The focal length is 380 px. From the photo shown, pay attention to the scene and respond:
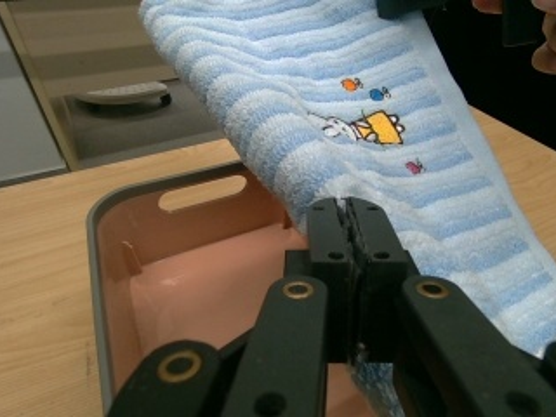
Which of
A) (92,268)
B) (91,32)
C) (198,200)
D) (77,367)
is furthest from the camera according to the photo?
(91,32)

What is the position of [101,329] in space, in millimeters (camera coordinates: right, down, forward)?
(-102, 70, 225)

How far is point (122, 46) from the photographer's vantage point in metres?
1.28

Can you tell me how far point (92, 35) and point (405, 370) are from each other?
56.14 inches

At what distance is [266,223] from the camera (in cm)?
40.8

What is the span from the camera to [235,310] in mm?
336

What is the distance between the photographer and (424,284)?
7.1 cm

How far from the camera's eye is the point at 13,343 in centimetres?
31.7

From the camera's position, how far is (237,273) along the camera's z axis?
36.5 cm

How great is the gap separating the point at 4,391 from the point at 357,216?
31.9cm

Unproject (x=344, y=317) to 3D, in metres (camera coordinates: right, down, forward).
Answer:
(0.015, 0.024, 0.081)

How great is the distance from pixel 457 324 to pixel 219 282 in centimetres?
31.5

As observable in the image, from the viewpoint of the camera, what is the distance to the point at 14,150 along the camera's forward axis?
4.241 ft

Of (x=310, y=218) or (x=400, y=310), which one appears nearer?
(x=400, y=310)

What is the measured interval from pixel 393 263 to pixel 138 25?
142.3cm

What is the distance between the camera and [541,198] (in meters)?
0.45

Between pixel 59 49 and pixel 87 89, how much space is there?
142mm

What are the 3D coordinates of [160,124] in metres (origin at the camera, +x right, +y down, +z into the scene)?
(-0.535, -0.388, 1.771)

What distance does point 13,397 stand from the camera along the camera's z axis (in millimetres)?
284

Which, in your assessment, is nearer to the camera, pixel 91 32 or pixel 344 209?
pixel 344 209

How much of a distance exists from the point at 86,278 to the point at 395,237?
0.35 metres

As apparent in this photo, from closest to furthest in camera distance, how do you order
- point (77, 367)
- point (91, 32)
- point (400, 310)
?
point (400, 310) < point (77, 367) < point (91, 32)

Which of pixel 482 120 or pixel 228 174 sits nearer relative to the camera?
pixel 228 174
